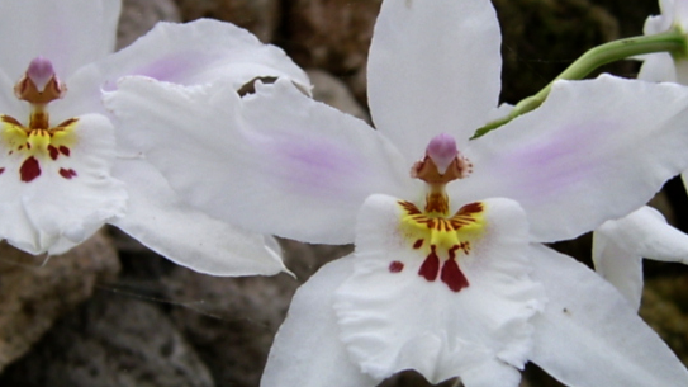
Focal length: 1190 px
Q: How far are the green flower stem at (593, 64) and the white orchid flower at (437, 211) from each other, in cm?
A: 3.4
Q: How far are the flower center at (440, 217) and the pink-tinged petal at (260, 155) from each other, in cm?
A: 2.6
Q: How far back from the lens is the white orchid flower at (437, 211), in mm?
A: 151
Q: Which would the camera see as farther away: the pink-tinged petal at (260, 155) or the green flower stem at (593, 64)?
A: green flower stem
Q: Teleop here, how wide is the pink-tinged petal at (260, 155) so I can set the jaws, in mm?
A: 18
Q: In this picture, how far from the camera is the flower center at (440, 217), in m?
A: 0.152
